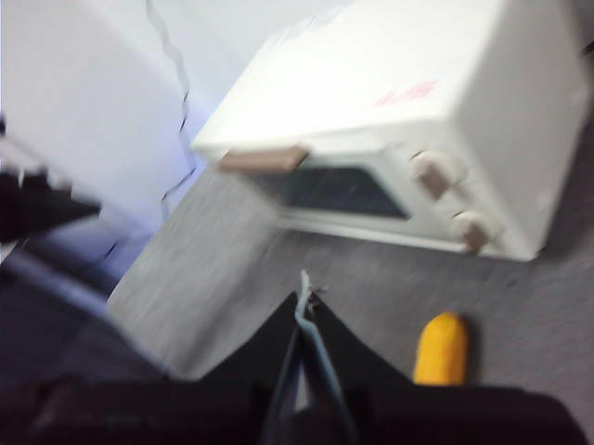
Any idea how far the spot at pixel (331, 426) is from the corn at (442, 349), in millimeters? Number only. 295
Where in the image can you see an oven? (400, 140)
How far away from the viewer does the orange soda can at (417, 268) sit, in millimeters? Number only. Not in this picture
